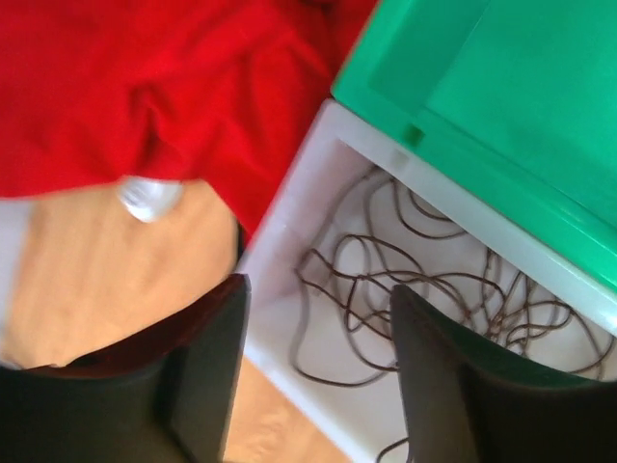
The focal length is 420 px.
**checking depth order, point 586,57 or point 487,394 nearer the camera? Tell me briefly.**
Pretty sure it's point 487,394.

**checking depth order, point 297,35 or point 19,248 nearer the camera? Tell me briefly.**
Pretty sure it's point 297,35.

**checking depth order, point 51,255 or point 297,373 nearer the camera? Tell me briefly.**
Pretty sure it's point 297,373.

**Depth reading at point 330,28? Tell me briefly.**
Approximately 8.2 in.

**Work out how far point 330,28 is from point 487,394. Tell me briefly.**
Roughly 7.6 in in a straight line.

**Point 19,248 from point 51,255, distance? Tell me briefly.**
Best guess: 2.2 in.

